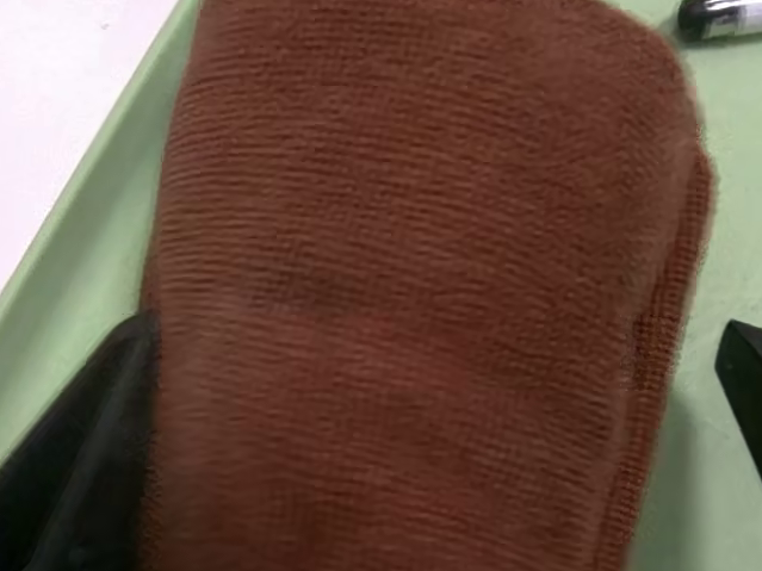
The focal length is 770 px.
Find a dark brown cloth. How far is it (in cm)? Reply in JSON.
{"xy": [435, 185], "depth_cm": 9.5}
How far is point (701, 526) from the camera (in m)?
0.13
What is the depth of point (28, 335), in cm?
14.9
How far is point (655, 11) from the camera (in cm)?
15.3
